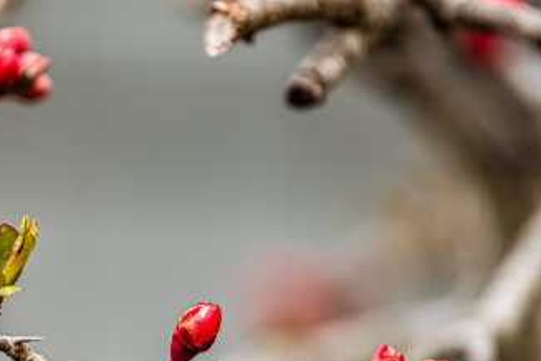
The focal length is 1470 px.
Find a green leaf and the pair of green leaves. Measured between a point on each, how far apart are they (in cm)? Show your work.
Green leaf: pixel (22, 250), depth ~ 30.6 cm
Pair of green leaves: pixel (9, 255), depth ~ 30.7 cm
Gap in the image plane ~ 0.3 cm
Depth gap = 30.7 - 30.6 = 0.1 cm
Total distance = sqrt(gap in the image plane**2 + depth gap**2) = sqrt(0.3**2 + 0.1**2) = 0.3 cm
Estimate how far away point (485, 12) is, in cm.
36.5
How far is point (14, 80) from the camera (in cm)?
36.0
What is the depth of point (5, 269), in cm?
30.6
